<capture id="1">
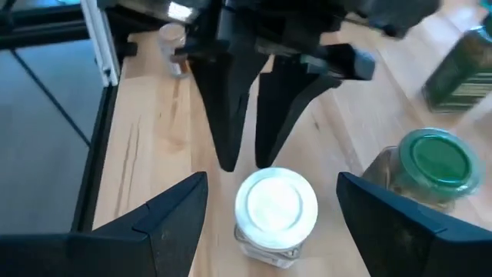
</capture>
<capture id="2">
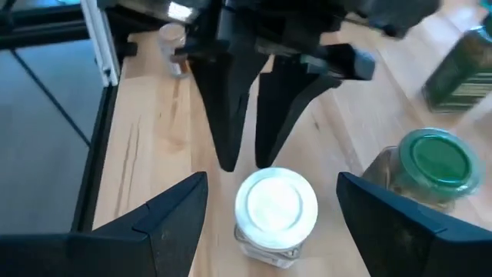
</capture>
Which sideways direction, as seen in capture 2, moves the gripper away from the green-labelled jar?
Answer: left
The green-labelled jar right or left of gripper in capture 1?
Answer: right
